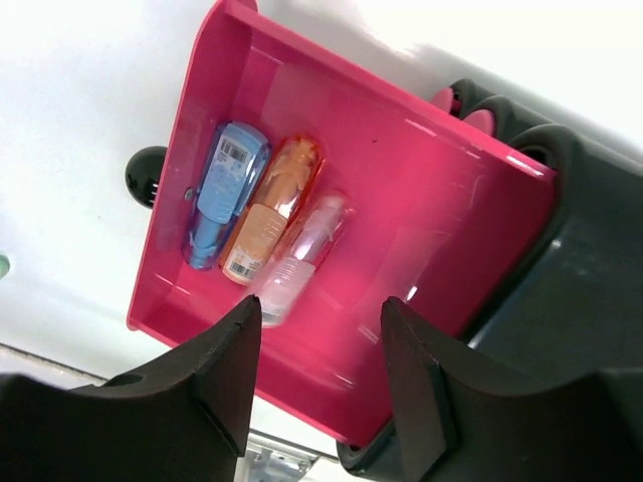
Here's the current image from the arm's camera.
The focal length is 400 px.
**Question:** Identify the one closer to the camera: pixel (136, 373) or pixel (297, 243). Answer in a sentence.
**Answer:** Pixel (136, 373) is the nearer one.

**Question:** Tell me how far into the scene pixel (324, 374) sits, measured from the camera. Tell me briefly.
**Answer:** Maybe 229 mm.

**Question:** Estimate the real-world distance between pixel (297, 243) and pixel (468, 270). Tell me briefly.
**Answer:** Looks like 81 mm.

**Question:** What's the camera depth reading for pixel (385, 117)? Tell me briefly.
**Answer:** Roughly 166 mm.

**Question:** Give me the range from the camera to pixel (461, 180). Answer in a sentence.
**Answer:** The depth is 170 mm.

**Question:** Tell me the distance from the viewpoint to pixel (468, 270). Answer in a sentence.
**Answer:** The camera is 172 mm from pixel (468, 270).

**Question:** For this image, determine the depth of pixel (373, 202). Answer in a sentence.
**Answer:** The depth is 185 mm.

